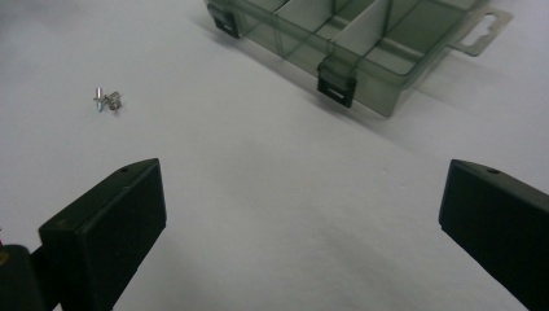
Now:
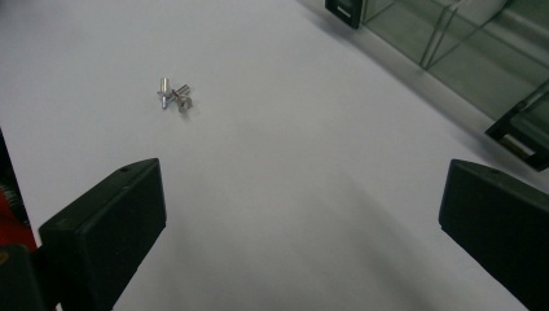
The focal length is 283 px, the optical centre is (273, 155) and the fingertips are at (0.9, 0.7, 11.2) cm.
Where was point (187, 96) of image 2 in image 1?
[118, 99]
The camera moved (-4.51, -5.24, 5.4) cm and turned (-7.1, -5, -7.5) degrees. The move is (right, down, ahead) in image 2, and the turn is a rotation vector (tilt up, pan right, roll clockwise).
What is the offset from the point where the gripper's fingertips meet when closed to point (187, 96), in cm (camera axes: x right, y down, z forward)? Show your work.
Match in image 1: (118, 99)
Lens distortion: small
Corrected for the turn = (118, 99) rotated by (7.1, 5, 7.5) degrees = (154, 46)
Parallax in y = 46 - 96 = -50 px
Pixels from centre = 46 - 155 = -109 px
Depth = (focal length * move down - pixels from centre * move ahead) / parallax = (283 * (-5.24) - (-109) * 5.4) / (-50) = (-1482.92 - (-588.6)) / (-50) = -894.32 / (-50) = 17.9 cm
Right of the camera = (x - centre x) * depth / focal length = (187 - 273) * 17.9 / 283 = -5.4 cm
Down from the camera = (y - centre y) * depth / focal length = (96 - 155) * 17.9 / 283 = -3.7 cm
Offset = (right, down, depth) - fingertips = (-5.4, -3.7, 17.9) - (0.9, 0.7, 11.2) = (-6.3, -4.4, 6.7) cm
Between the fingers? no
